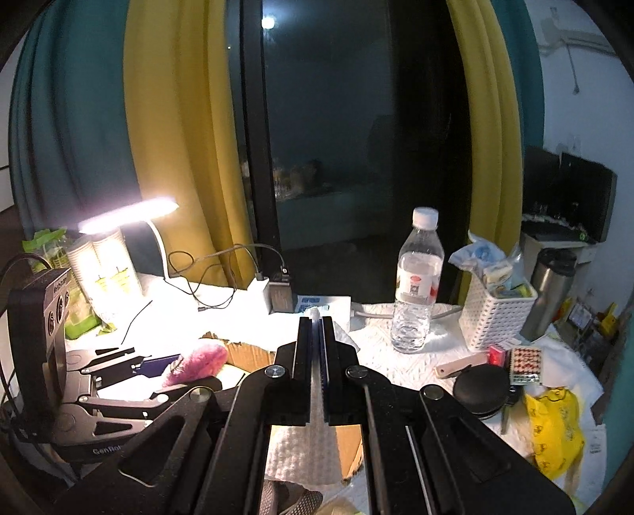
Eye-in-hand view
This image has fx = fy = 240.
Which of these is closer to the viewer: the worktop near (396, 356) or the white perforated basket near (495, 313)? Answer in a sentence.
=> Between the white perforated basket near (495, 313) and the worktop near (396, 356), the nearer to the camera turns out to be the white perforated basket.
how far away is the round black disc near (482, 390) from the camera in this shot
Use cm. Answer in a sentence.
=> The round black disc near (482, 390) has a depth from the camera of 22.1 centimeters.
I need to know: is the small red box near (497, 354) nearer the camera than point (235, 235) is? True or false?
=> True
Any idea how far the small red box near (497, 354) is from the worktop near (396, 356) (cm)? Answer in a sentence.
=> Going straight from the small red box near (497, 354) to the worktop near (396, 356) covers 16.7 centimeters.
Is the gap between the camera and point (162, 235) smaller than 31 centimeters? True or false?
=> False
